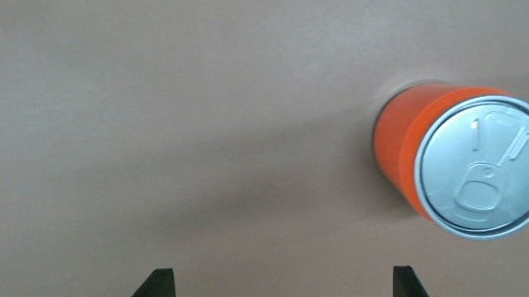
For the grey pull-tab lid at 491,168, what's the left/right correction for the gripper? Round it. About 22 centimetres to the right, I think.
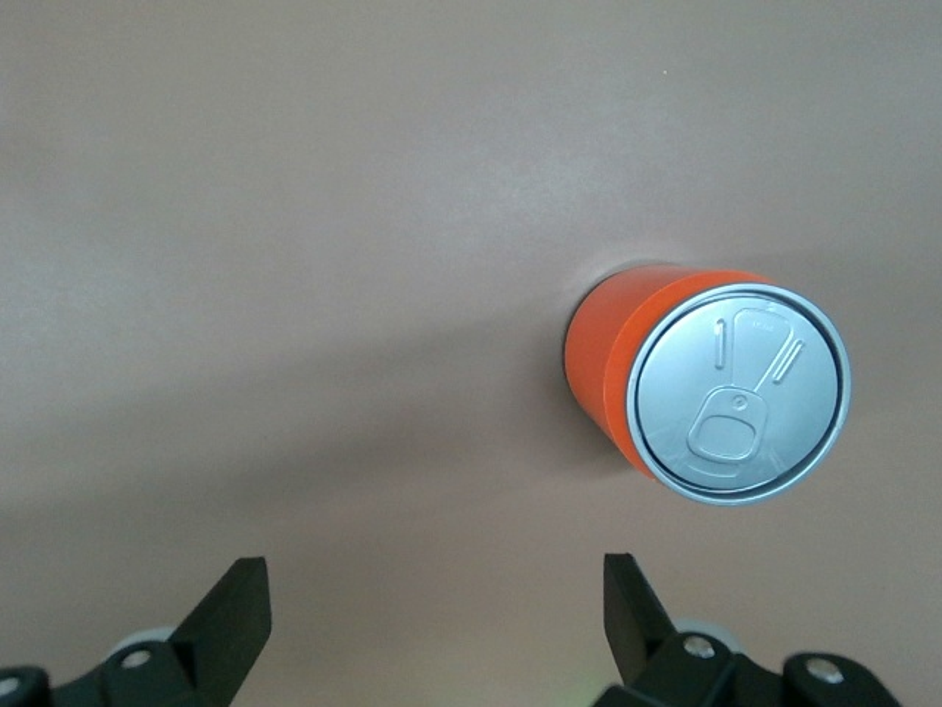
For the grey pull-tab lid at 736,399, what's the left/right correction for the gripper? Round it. About 20 centimetres to the right, I think.
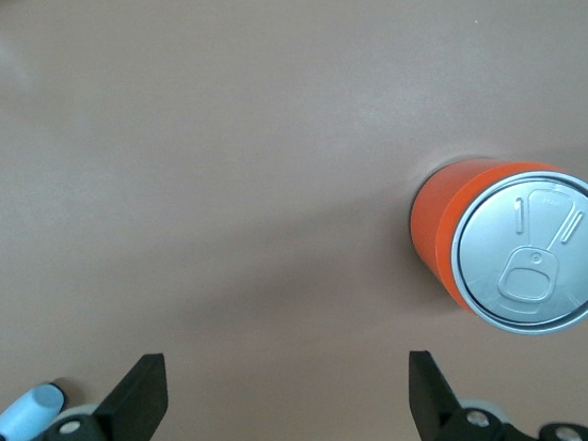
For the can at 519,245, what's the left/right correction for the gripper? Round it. About 22 centimetres to the right, I think.
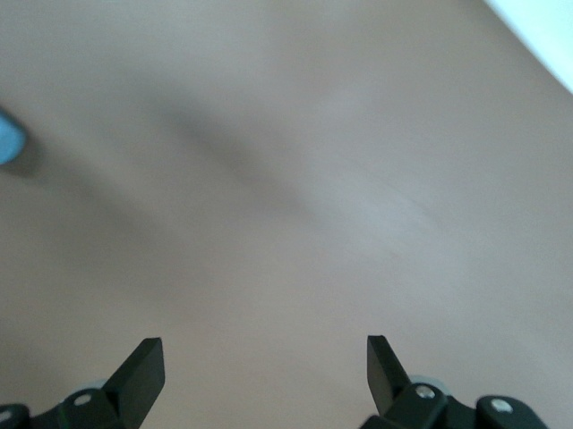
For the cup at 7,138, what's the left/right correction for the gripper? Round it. About 32 centimetres to the left, I think.
